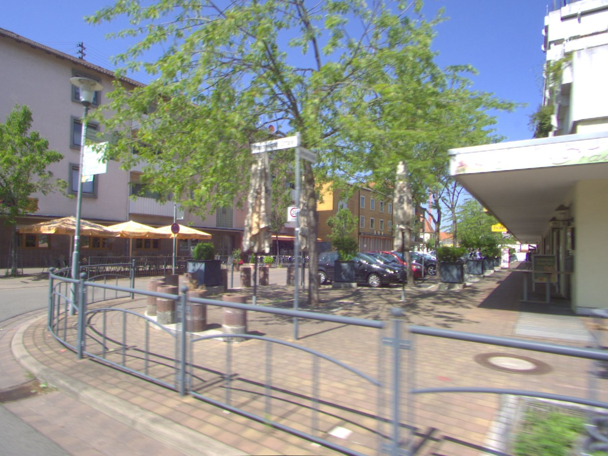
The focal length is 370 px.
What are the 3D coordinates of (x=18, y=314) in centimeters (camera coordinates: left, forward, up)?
(591, 733, -173)

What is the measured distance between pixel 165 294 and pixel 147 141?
2455mm

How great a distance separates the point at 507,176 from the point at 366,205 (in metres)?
48.3

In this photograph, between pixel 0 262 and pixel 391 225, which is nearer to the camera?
pixel 0 262

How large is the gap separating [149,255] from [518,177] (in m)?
19.7

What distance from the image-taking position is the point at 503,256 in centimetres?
2940

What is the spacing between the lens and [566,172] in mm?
7123

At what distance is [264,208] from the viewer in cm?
758

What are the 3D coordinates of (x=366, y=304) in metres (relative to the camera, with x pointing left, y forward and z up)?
(-1.50, 9.05, -1.76)

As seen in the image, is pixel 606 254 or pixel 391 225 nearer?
pixel 606 254

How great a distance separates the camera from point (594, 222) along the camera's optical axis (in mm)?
7899

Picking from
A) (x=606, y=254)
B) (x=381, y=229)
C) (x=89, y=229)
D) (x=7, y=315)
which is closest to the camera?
(x=7, y=315)

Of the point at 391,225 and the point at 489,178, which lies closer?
the point at 489,178

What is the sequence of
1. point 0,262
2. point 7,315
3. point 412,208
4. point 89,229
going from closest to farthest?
point 7,315 < point 412,208 < point 89,229 < point 0,262

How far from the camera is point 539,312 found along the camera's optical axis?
8.34 m

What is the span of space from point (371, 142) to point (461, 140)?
2423 millimetres

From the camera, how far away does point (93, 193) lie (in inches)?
919

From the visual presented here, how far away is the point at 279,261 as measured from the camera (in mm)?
29743

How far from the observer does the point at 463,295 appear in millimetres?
11163

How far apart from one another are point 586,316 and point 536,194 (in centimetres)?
325

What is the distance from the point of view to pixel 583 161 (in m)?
6.30

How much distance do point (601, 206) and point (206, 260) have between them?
29.4ft

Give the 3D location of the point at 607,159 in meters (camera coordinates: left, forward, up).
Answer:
(-4.73, 6.17, 1.04)
